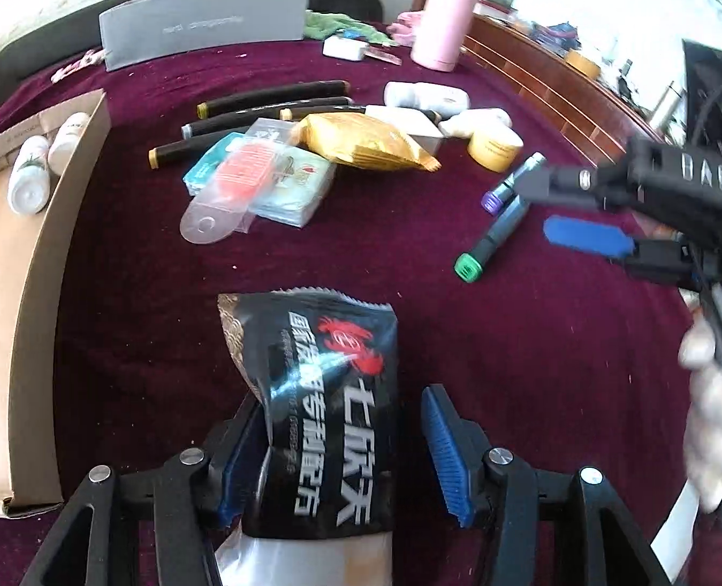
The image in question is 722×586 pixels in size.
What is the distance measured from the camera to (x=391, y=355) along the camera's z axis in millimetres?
105

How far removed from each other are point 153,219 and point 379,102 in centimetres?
23.2

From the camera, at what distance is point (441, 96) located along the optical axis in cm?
26.3

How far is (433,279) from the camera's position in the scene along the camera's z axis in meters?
0.170

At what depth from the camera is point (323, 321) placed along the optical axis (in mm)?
100

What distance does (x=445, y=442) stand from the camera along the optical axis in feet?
0.270

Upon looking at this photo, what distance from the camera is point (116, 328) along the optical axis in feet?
0.388

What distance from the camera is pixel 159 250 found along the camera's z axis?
0.475 ft

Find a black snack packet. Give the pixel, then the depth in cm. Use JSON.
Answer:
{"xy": [328, 419], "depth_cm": 8.6}

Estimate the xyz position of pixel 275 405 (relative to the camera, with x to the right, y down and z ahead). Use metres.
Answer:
(-0.023, 0.031, 0.083)

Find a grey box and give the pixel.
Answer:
[205, 23]

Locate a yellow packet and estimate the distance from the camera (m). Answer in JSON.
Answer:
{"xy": [365, 144], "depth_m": 0.169}

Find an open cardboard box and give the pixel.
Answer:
[42, 269]

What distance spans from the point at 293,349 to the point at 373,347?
0.025 metres

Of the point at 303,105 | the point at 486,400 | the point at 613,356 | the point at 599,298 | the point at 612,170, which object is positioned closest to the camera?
the point at 612,170

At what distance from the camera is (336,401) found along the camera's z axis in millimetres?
88

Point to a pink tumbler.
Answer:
(438, 29)

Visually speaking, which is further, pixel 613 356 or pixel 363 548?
pixel 613 356

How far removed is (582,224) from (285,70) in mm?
322

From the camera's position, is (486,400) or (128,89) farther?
(128,89)

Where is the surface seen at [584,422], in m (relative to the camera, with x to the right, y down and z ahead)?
(0.126, 0.070, 0.141)

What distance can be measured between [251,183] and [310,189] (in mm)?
33
